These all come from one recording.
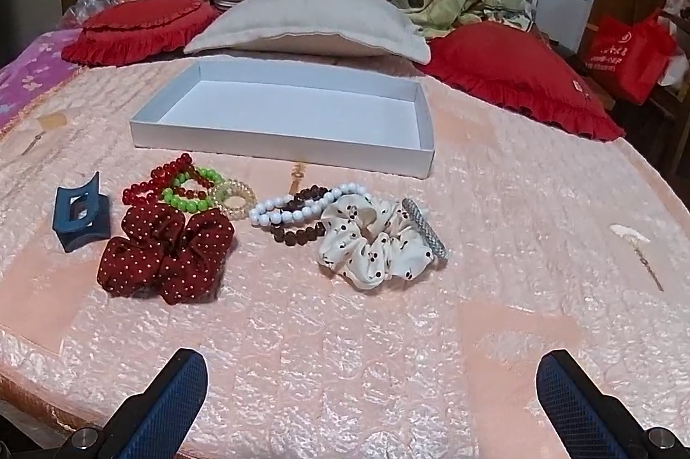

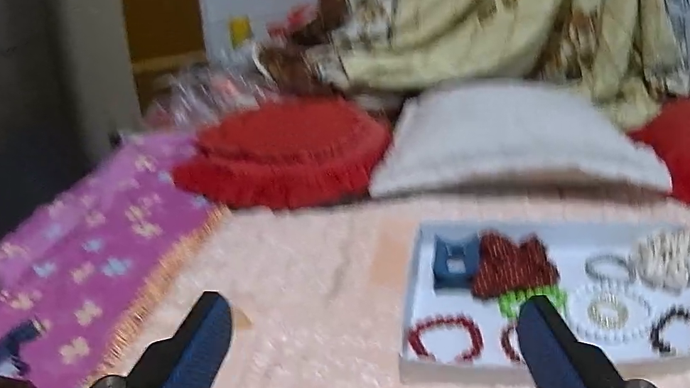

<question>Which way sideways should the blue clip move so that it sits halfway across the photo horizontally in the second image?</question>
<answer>left</answer>
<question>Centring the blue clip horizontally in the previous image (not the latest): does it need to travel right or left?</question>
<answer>right</answer>
